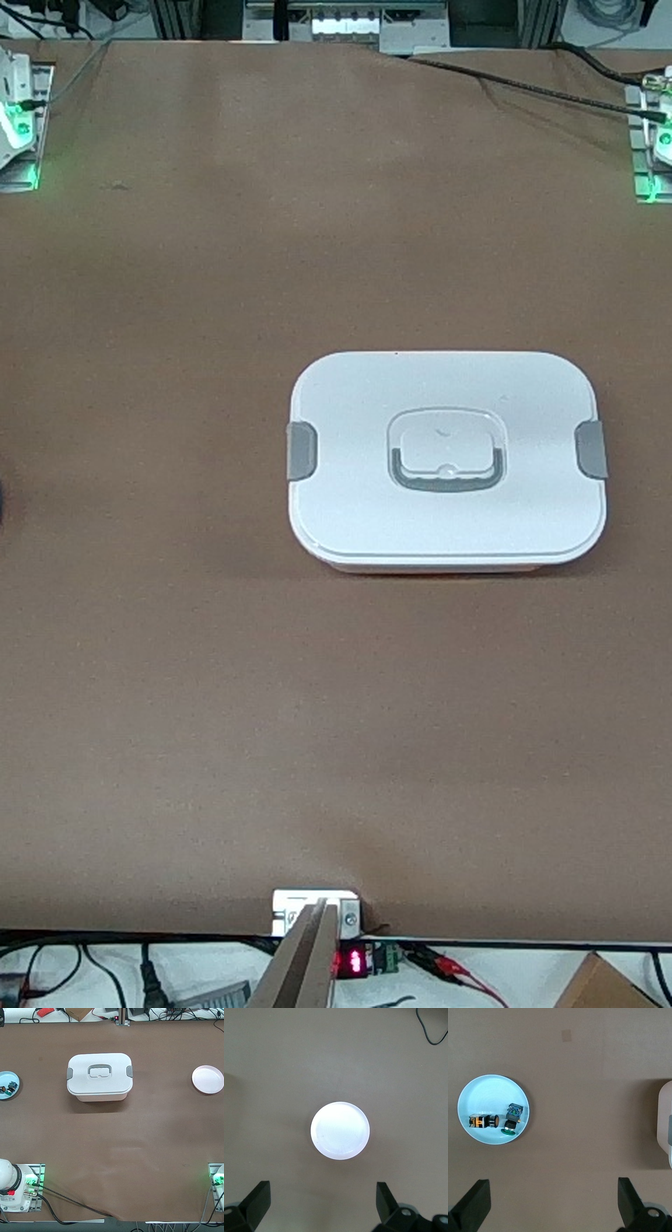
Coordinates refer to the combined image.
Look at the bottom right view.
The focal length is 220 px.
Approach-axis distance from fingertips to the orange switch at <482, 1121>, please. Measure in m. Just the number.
0.376
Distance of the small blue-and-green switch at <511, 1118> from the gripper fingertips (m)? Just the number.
0.408
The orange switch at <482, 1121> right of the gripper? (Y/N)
N
